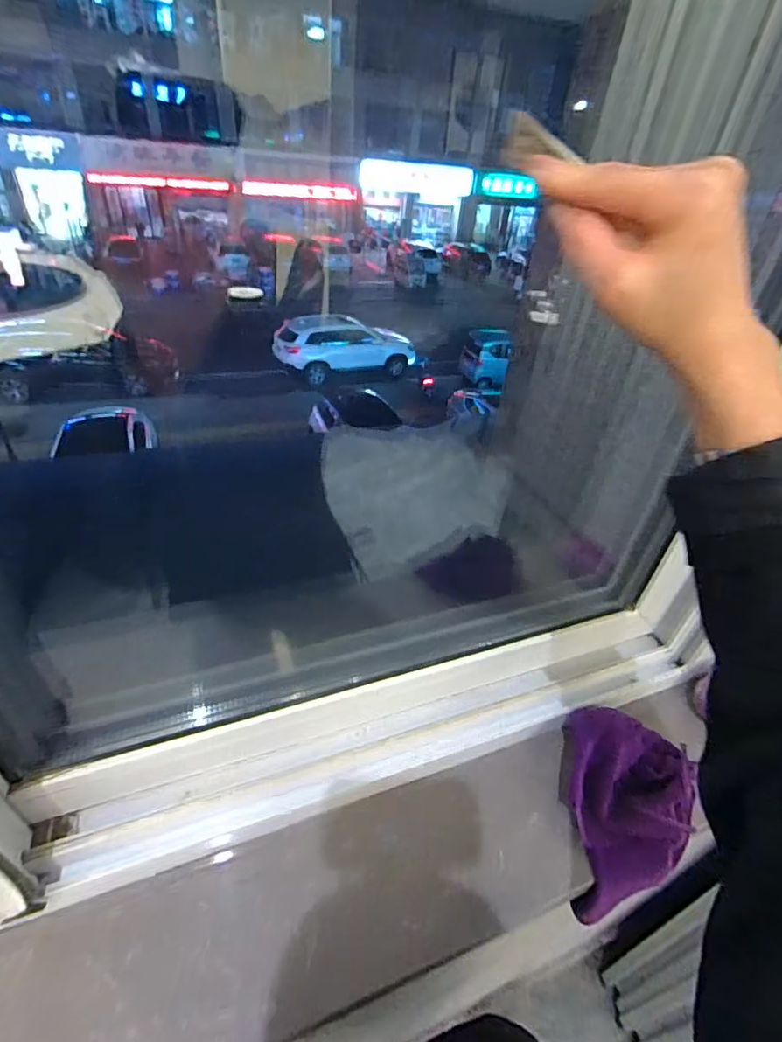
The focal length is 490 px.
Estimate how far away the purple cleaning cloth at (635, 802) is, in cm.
45.7
